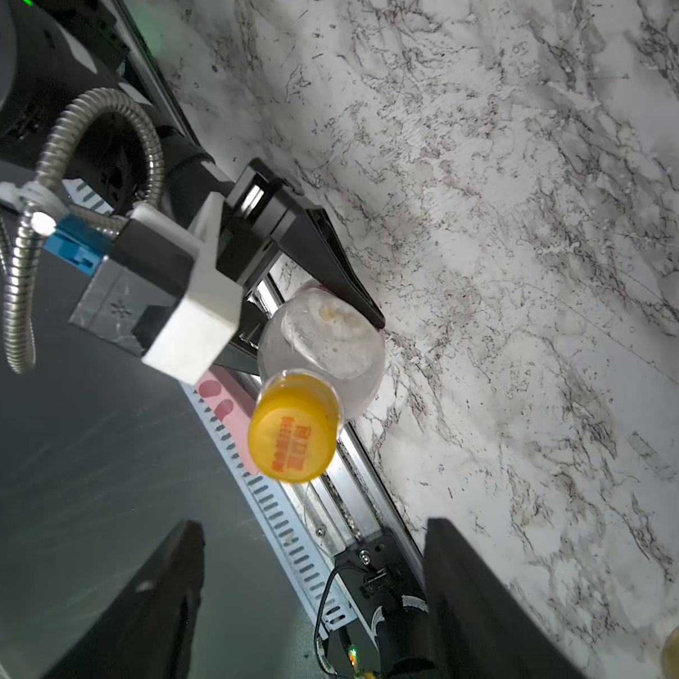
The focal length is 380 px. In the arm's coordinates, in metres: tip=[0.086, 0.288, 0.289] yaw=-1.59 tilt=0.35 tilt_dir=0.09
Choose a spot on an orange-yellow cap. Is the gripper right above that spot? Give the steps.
Orange-yellow cap: at (297, 411)
Where the gripper would land: (333, 351)
Offset right in the image ≈ -0.008 m
Offset up in the image ≈ 0.025 m (as if seen from straight overhead; perspective puts the point's pixel below the landing spot)
Image right, in the arm's axes = (cos(yaw), sin(yaw)) = (cos(-1.59), sin(-1.59)) = (-0.019, -1.000)
Image up, in the arm's axes = (-sin(yaw), cos(yaw)) = (1.000, -0.019)
Move = offset right · image right + offset up · image up = -0.008 · (-0.019, -1.000) + 0.025 · (1.000, -0.019) = (0.025, 0.008) m
Target = tip + move = (0.086, 0.288) + (0.025, 0.008) = (0.111, 0.296) m
Distance to move = √(0.025² + 0.008²) = 0.026 m
Lined up (within 0.02 m)? 0.026 ≥ 0.02, so no
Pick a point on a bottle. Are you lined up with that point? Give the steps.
Bottle: at (319, 347)
Where the gripper would land: (333, 351)
Offset right in the image ≈ -0.005 m
Offset up in the image ≈ 0.034 m
Image right, in the arm's axes = (cos(yaw), sin(yaw)) = (cos(-1.59), sin(-1.59)) = (-0.019, -1.000)
Image up, in the arm's axes = (-sin(yaw), cos(yaw)) = (1.000, -0.019)
Move = offset right · image right + offset up · image up = -0.005 · (-0.019, -1.000) + 0.034 · (1.000, -0.019) = (0.034, 0.004) m
Target = tip + move = (0.086, 0.288) + (0.034, 0.004) = (0.120, 0.292) m
Distance to move = √(0.034² + 0.004²) = 0.034 m
Lined up (within 0.02 m)? 0.034 ≥ 0.02, so no
